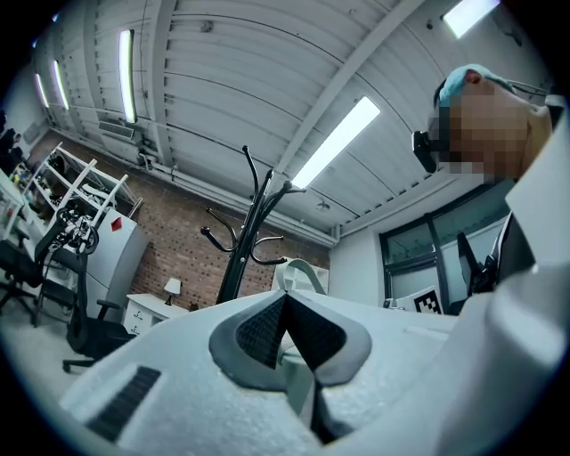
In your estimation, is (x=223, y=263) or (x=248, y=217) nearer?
(x=248, y=217)

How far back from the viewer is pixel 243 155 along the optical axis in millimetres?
1800

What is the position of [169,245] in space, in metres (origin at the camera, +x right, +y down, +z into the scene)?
(-1.837, 0.317, 1.732)

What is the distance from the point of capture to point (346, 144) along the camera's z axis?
1.095m

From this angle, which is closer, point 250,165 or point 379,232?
point 250,165

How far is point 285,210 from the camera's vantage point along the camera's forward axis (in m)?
2.798

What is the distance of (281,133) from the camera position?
4.715 feet

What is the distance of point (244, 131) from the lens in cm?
147.3

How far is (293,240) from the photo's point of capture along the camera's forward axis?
9.106ft

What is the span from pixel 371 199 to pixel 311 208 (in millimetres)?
1122

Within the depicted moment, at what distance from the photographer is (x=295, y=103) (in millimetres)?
1123

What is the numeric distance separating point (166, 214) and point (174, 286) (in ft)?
4.039

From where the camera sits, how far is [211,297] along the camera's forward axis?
1.738 m

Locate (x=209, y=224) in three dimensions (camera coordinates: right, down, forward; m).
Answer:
(-1.315, -0.010, 2.150)

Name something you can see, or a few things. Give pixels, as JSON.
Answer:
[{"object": "umbrella", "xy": [297, 369]}]

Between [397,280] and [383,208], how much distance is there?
126.2 centimetres

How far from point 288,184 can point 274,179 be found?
5.446ft

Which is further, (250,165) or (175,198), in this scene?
(175,198)
